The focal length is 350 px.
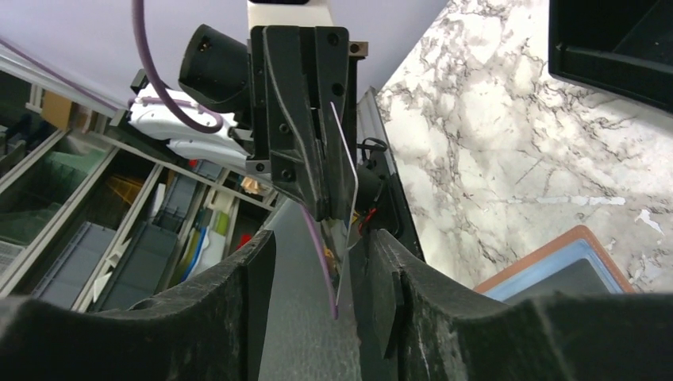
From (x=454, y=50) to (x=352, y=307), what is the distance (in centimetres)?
38.6

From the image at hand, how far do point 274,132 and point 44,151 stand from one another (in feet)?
8.603

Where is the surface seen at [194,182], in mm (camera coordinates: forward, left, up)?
(2537, 1068, 79)

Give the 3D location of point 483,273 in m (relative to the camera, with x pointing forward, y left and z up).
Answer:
(0.302, -0.127, -0.071)

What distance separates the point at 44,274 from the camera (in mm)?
1699

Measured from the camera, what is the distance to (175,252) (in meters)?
2.060

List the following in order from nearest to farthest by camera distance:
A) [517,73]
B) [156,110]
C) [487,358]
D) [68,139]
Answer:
[487,358]
[517,73]
[156,110]
[68,139]

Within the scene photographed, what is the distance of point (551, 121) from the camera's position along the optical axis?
0.998 ft

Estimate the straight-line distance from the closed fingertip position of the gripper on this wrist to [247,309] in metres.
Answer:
0.056

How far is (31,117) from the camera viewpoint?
2.322 m

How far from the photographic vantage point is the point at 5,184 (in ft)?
6.004

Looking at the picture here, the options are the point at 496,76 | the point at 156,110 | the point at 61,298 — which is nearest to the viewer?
the point at 496,76

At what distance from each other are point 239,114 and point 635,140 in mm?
309

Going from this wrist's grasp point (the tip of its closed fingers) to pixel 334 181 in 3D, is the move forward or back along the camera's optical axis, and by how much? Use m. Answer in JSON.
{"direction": "forward", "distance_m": 0.019}

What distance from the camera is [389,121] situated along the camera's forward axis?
578 mm

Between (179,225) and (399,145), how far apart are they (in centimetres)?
207.7

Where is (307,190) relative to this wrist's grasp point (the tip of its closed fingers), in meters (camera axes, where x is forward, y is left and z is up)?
(0.031, 0.010, 0.019)

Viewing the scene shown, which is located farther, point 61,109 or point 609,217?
point 61,109

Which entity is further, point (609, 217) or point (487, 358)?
point (609, 217)

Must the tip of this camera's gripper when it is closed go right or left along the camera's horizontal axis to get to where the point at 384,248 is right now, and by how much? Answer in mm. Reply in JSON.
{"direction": "right", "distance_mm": 22}

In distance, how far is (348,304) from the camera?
46.0cm

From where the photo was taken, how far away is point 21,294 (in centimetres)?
159.9

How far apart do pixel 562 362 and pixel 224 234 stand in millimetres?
2474

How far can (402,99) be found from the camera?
1.869ft

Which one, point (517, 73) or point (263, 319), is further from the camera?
point (517, 73)

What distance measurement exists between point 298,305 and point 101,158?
2.363 metres

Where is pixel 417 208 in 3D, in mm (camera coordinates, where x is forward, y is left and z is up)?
(419, -96, -19)
